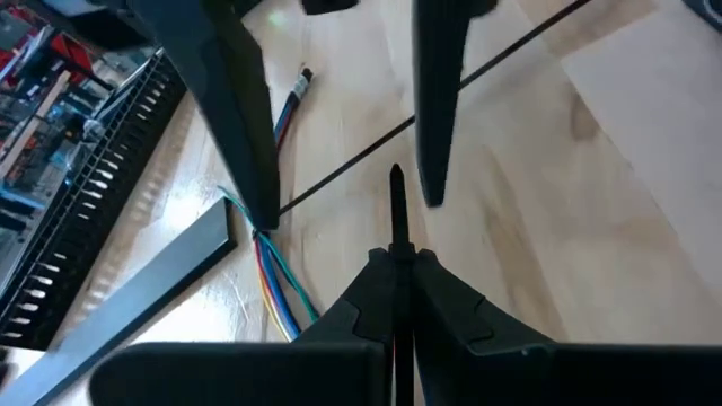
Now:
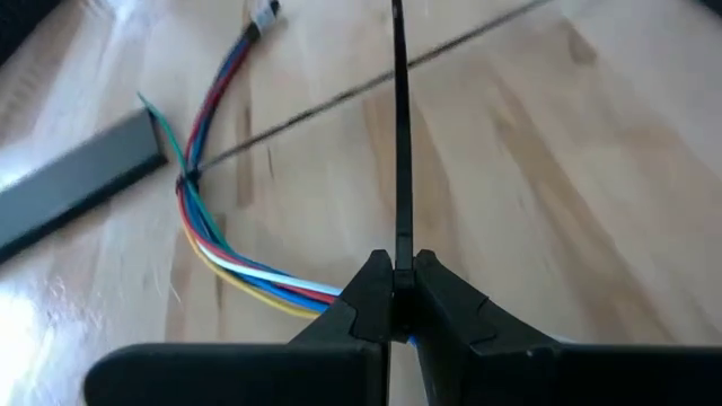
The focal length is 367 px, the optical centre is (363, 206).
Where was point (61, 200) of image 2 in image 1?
[173, 277]
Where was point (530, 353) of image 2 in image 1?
on the gripper
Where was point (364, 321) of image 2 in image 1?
on the gripper
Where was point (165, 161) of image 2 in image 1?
[235, 245]
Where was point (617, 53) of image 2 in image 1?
[621, 124]
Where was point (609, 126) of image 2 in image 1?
[597, 219]
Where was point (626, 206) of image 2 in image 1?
[600, 318]
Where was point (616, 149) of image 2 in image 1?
[600, 247]
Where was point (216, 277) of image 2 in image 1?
hidden
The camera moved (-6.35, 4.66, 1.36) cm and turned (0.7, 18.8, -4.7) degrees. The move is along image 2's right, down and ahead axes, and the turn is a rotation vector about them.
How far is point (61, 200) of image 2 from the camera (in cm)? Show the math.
In image 1: (173, 277)
Lens distortion: small
With the camera's turn undone = (173, 277) rotated by (-0.7, -18.8, 4.7) degrees = (-28, 276)
Shift in x = -28 - 61 = -89 px
Pixels from centre = -28 - 363 = -391 px
Depth = (focal length * move right - pixels from centre * move ahead) / shift = (367 * (-6.35) - (-391) * 1.36) / (-89) = (-2330.45 - (-531.76)) / (-89) = -1798.69 / (-89) = 20.2 cm
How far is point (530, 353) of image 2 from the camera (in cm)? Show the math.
In image 1: it moves with the camera, so can't triangulate
Depth by eye ≈ 3.9 cm
